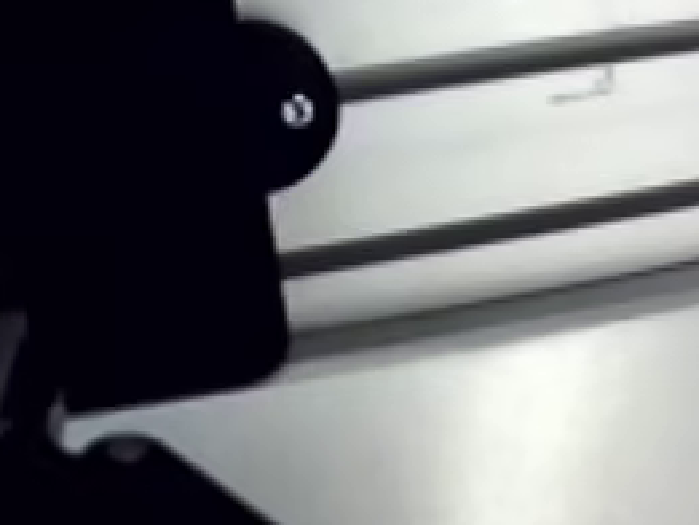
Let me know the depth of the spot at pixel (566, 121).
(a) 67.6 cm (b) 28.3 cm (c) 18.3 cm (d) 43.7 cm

b

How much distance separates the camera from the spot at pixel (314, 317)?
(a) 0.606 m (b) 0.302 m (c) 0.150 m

b

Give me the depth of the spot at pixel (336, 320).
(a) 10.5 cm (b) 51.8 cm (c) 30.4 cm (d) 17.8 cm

c

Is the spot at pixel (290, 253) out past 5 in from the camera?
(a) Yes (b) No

a

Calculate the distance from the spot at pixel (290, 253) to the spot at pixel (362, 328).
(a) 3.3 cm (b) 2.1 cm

a

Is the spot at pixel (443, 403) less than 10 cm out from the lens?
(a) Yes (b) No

b

